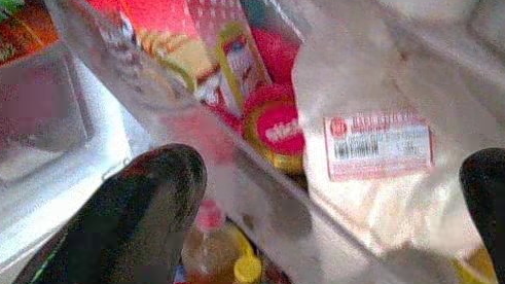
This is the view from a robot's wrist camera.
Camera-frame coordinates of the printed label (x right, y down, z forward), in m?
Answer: 0.042, 0.009, 0.247
